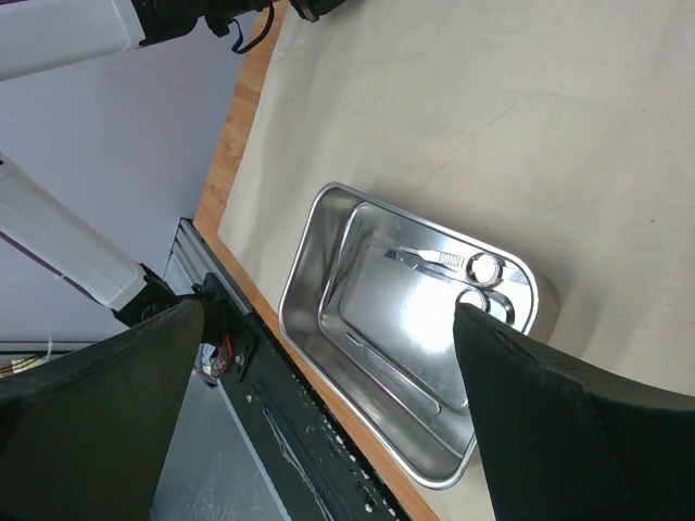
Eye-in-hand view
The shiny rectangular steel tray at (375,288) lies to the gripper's right.
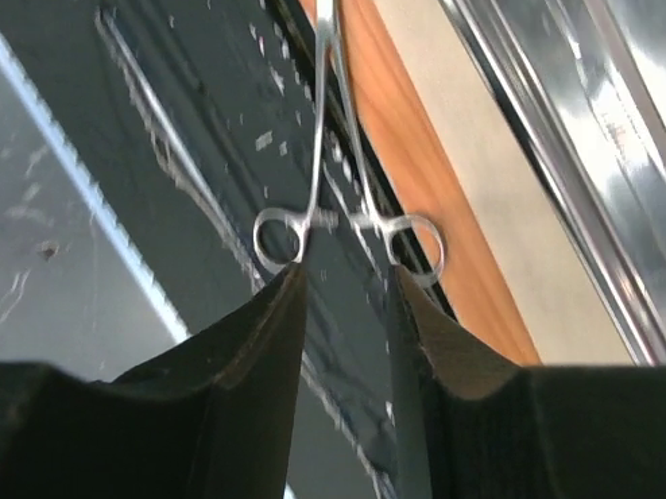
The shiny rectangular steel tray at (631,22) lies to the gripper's right.
